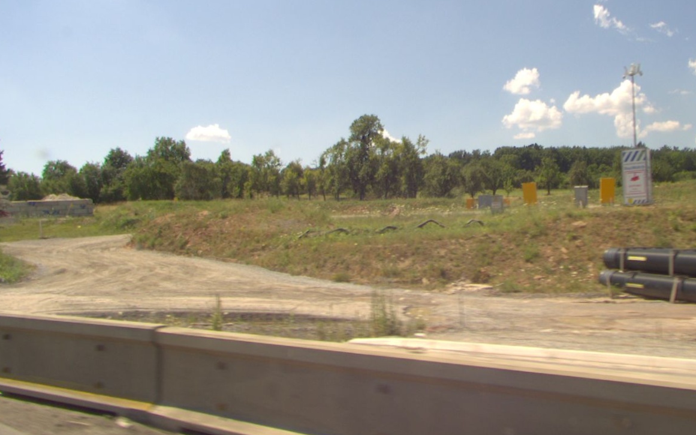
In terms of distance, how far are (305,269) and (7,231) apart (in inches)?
1540

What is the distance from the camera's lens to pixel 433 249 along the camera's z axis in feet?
80.0

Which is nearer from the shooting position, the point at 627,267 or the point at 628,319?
the point at 628,319

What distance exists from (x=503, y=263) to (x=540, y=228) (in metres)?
2.67

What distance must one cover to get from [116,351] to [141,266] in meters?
23.3

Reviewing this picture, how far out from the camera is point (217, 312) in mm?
14676

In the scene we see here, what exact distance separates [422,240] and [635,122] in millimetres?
11780

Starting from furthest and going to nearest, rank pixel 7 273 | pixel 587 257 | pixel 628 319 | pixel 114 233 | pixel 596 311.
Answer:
pixel 114 233 > pixel 7 273 > pixel 587 257 > pixel 596 311 > pixel 628 319

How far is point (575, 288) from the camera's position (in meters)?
19.8

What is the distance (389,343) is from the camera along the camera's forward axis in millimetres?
9432

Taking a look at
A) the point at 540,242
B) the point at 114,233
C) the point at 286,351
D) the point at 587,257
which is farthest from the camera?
the point at 114,233

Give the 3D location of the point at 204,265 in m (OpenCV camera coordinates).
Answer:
(-6.54, 2.15, 27.95)

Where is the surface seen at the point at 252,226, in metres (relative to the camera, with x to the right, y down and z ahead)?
(-5.12, 0.49, 32.62)

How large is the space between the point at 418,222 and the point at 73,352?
26649mm

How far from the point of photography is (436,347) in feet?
29.6

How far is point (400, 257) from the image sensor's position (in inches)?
960

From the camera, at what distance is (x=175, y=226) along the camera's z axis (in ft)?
113

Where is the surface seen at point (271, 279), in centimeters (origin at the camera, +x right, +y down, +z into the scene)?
(-297, 236, 2368)

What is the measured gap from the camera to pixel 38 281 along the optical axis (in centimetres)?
2412

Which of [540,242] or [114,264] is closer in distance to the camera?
[540,242]

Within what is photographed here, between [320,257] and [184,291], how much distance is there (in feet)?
25.4

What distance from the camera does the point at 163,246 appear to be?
33.1 meters

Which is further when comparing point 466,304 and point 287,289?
point 287,289
